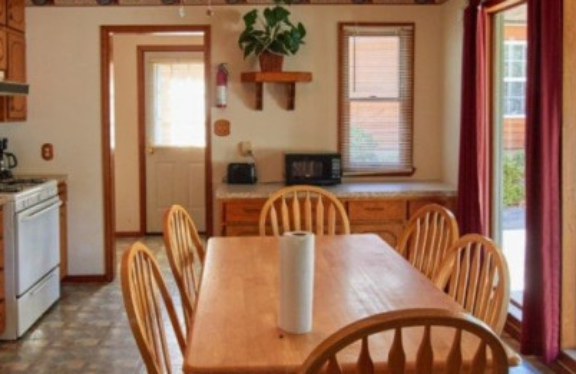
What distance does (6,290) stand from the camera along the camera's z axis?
4.21 metres

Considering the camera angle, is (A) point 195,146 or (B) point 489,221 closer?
(B) point 489,221

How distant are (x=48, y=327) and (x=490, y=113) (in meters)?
3.10

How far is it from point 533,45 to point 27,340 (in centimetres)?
323

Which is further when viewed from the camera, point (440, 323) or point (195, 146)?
point (195, 146)

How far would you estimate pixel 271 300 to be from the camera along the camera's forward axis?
2.30 metres

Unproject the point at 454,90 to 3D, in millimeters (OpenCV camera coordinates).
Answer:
(1172, -673, 5326)

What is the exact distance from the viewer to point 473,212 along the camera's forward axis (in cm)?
474

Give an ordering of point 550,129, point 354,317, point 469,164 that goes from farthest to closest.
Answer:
point 469,164, point 550,129, point 354,317

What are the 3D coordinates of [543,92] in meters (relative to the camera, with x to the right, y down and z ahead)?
(1.24, -0.46, 3.68)

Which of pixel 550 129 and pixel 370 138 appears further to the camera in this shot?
pixel 370 138

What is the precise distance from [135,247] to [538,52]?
2.41m

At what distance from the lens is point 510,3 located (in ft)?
14.3

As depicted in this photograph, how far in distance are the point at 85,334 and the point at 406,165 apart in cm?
269

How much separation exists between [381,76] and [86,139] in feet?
7.45

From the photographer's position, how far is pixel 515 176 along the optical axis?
4601 millimetres

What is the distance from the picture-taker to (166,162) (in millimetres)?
8078

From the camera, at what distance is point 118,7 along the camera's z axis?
18.0ft

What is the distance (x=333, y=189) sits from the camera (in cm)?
516

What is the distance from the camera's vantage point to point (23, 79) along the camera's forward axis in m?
5.43

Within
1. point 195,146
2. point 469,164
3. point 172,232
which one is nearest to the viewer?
point 172,232

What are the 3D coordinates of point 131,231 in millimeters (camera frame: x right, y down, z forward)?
(-1741, 494, 8146)

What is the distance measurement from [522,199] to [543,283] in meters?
0.87
